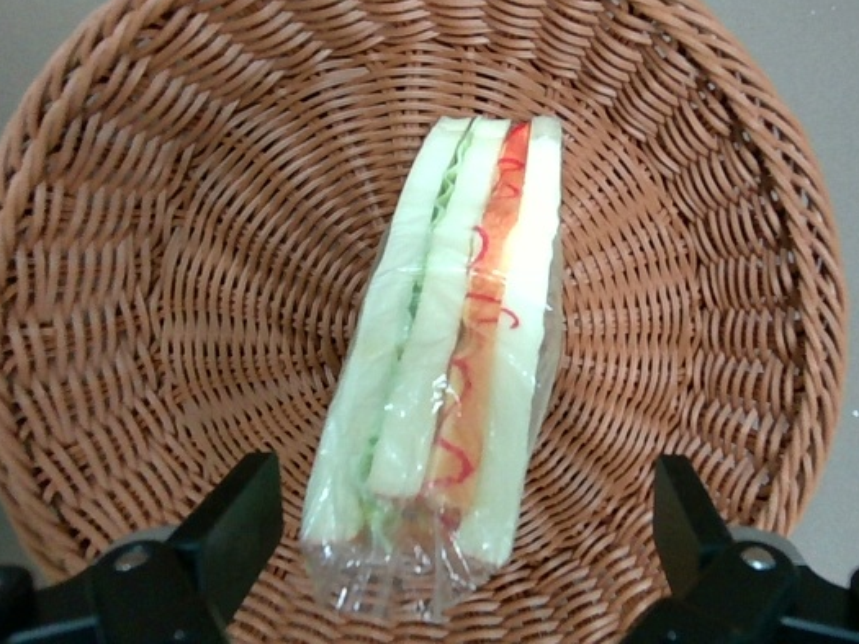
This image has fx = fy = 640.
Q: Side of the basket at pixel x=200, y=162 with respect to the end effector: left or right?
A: left
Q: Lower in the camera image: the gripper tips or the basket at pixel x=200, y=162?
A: the gripper tips
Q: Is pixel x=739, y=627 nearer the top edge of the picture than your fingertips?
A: no
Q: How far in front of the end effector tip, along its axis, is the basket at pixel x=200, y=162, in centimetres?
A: around 9.4 cm
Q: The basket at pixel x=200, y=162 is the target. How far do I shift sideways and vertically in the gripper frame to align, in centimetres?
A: left 11.0 cm; up 7.6 cm
